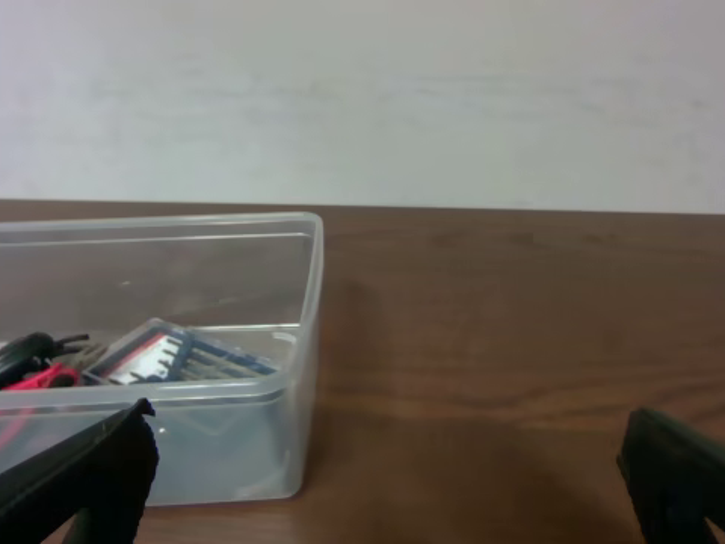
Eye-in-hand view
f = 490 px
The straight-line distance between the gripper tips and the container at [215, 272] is 32.3 cm.
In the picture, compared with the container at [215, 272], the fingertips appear lower.
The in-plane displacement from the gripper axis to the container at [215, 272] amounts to 13.5 cm left and 9.2 cm down.
